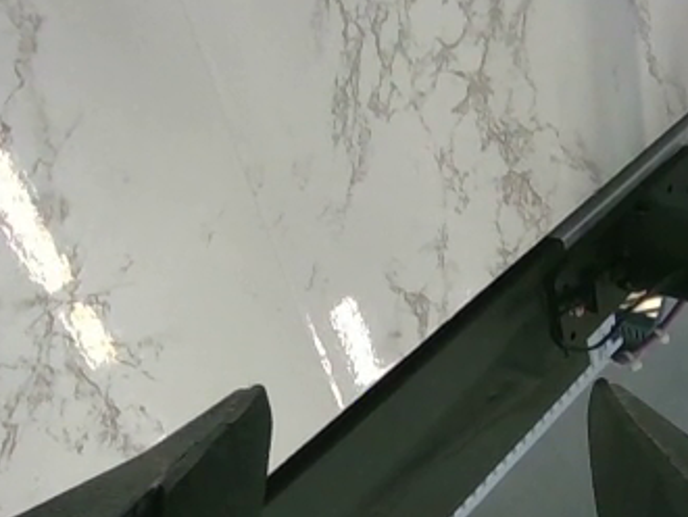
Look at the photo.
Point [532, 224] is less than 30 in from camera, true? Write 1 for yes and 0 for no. 1
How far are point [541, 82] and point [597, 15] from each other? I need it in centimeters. About 6.8 cm.
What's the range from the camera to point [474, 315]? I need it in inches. About 19.0 in.
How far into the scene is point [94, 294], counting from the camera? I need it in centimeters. About 32.1 cm.
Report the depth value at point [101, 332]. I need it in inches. About 12.8 in.
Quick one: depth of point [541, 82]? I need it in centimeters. About 47.7 cm.
